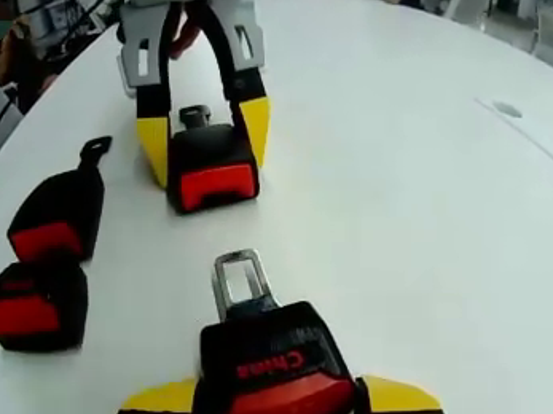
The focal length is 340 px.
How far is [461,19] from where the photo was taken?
1243 mm

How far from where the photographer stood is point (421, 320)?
0.144 m

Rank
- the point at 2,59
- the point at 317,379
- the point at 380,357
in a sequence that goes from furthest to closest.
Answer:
1. the point at 2,59
2. the point at 380,357
3. the point at 317,379

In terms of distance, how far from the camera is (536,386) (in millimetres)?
109

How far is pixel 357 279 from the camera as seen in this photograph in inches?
6.51

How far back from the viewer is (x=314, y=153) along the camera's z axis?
257 millimetres

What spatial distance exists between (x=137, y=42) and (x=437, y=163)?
238 mm

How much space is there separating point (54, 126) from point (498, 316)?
1.535ft

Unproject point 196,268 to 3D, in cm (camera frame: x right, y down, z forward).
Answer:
(-4.2, 3.2, 17.4)

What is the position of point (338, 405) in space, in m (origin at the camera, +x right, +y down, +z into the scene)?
(0.022, 0.067, 0.100)

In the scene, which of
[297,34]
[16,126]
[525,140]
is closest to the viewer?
[525,140]

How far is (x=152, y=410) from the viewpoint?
7.7 cm

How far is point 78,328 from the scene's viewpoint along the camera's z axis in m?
0.131

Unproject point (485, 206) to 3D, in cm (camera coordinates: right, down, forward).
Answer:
(14.8, -0.4, 20.8)

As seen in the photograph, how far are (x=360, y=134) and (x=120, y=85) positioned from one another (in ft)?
1.168

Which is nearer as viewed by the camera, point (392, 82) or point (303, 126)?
point (303, 126)

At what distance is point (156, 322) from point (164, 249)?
0.049 meters

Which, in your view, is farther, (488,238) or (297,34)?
(297,34)

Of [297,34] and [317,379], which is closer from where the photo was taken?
[317,379]

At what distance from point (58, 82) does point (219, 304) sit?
616 millimetres

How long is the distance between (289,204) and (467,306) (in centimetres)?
12.2

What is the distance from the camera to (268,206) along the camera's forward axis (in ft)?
0.691

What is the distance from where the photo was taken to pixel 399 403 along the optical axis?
3.15 inches
